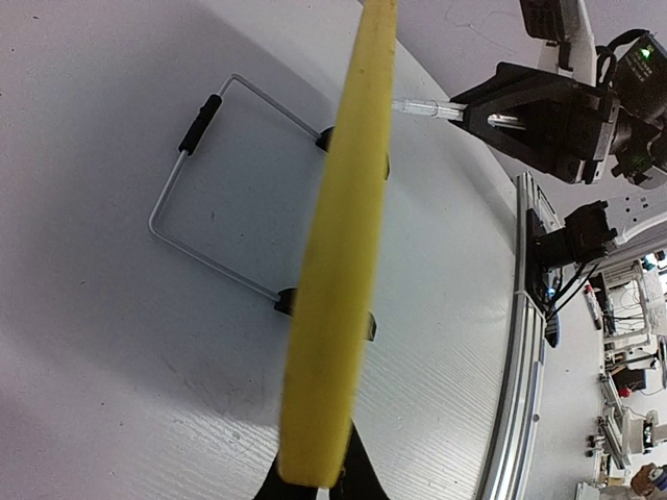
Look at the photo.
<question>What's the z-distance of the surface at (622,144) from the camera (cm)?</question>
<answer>22.6 centimeters.</answer>
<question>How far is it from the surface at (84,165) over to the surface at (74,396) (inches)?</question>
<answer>5.3 inches.</answer>
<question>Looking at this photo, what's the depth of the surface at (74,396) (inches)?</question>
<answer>5.6 inches.</answer>
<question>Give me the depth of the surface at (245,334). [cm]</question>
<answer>21.4 centimeters.</answer>
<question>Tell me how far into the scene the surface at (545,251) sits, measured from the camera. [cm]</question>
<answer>51.4 centimeters.</answer>
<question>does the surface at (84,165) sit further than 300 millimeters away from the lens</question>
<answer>No.</answer>
